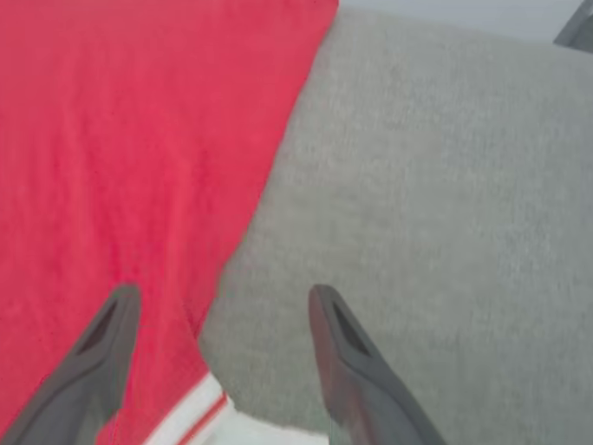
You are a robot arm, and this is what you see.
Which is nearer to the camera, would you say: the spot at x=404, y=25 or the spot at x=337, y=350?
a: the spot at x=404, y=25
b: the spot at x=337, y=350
b
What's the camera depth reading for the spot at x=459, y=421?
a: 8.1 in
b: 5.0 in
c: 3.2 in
a
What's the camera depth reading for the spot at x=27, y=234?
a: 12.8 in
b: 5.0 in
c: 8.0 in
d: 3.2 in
c
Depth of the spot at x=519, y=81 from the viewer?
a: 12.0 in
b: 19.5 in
a
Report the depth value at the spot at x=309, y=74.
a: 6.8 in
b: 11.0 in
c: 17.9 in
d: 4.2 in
b
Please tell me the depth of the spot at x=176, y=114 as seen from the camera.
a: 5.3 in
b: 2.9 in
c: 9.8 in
c
